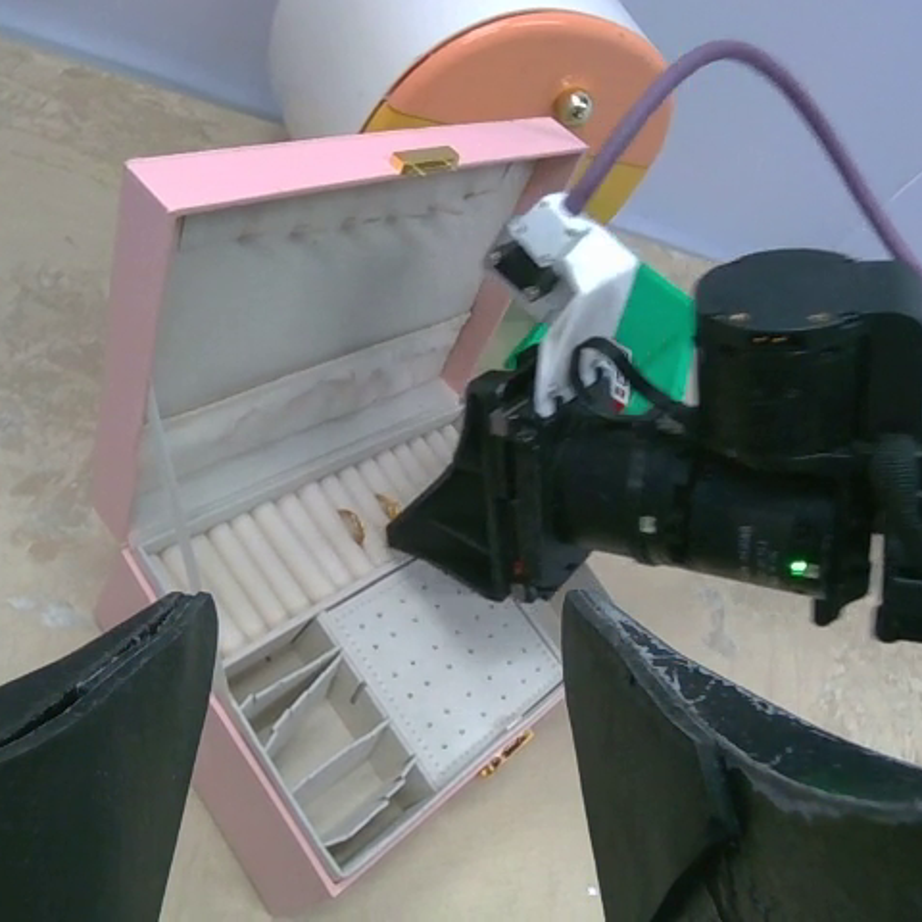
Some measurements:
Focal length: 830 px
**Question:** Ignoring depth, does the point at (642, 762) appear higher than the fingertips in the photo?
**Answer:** no

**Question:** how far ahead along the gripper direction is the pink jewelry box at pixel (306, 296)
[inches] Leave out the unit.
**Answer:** 8.2

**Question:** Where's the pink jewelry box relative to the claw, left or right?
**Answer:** left

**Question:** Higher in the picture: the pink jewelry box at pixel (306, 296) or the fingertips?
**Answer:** the pink jewelry box at pixel (306, 296)

